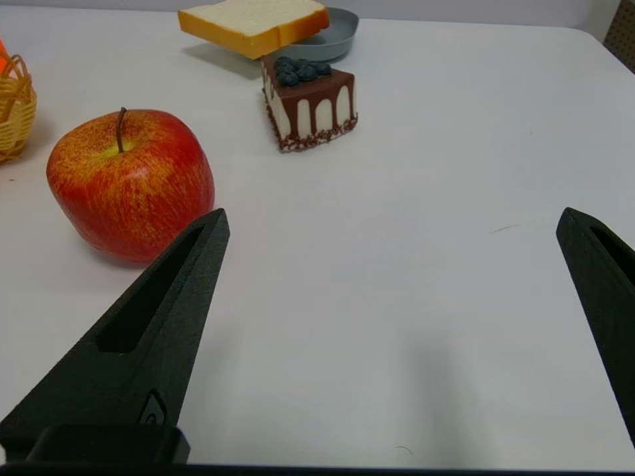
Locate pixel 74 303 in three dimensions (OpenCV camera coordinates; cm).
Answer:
(-12.7, 3.4, 23.7)

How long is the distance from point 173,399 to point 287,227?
0.19 m

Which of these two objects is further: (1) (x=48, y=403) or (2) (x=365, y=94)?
(2) (x=365, y=94)

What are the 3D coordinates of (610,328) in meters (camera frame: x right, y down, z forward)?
(0.062, 0.019, 0.086)

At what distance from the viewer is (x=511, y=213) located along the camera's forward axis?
10.89 inches

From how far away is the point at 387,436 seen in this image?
17.7 centimetres

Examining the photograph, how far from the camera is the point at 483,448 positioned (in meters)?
0.17

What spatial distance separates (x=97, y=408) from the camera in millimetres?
65

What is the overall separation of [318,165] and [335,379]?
172 millimetres

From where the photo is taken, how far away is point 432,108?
38.4cm

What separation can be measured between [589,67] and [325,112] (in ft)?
1.08

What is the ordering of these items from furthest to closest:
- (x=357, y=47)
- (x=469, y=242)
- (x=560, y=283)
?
1. (x=357, y=47)
2. (x=469, y=242)
3. (x=560, y=283)

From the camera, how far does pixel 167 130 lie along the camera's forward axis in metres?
0.23

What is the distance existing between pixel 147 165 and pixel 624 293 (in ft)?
0.65

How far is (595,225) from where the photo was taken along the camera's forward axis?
0.328ft

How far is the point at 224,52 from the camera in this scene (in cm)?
48.5

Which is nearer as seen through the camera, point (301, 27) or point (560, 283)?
point (560, 283)

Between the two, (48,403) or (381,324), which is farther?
(381,324)

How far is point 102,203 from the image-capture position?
209mm

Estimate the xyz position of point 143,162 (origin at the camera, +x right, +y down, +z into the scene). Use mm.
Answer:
(-82, -36, 212)

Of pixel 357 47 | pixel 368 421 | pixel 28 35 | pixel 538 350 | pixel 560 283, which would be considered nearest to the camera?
pixel 368 421

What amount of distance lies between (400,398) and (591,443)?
0.08 meters
